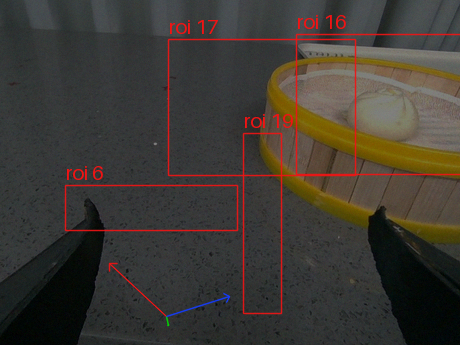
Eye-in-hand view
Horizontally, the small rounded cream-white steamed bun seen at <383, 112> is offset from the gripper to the right.
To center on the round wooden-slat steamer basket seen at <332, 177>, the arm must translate right.
